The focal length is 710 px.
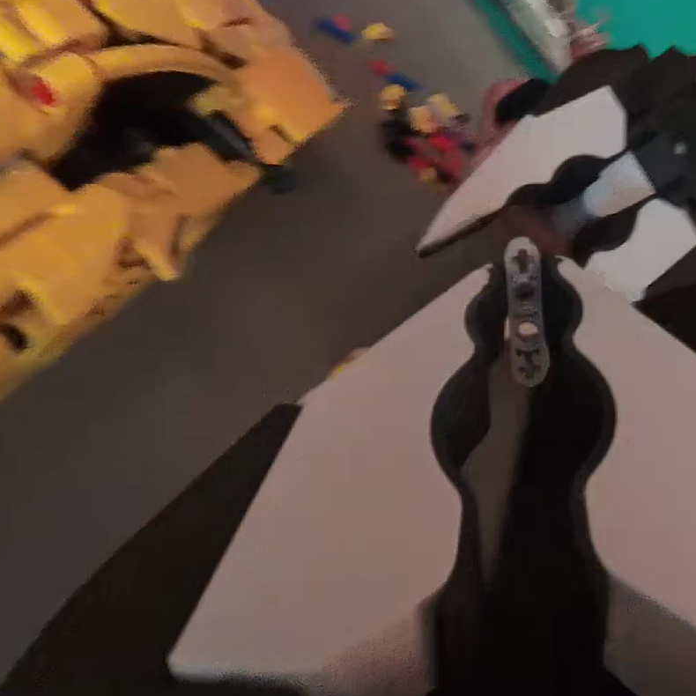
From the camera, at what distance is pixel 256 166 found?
0.627ft

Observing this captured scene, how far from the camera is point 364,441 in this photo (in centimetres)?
9.2

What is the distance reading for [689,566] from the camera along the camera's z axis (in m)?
0.066

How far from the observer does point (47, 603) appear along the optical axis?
0.153 metres

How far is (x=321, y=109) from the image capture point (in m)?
0.222

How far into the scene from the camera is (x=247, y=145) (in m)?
0.190

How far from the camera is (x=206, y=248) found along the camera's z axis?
23.5 centimetres

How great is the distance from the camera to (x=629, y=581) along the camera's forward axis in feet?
0.218
